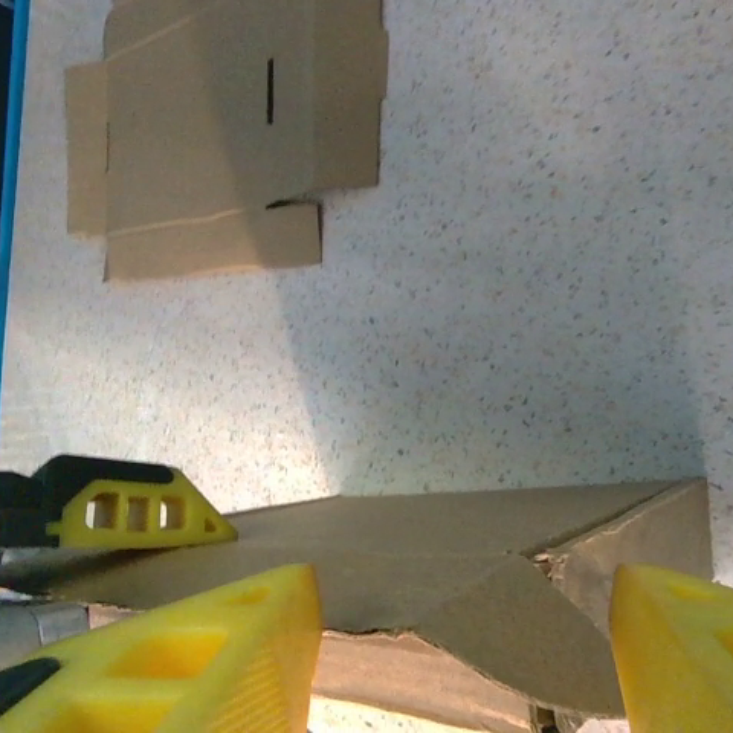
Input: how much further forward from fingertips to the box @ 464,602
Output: 8 millimeters
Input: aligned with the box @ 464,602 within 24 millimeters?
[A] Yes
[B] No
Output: A
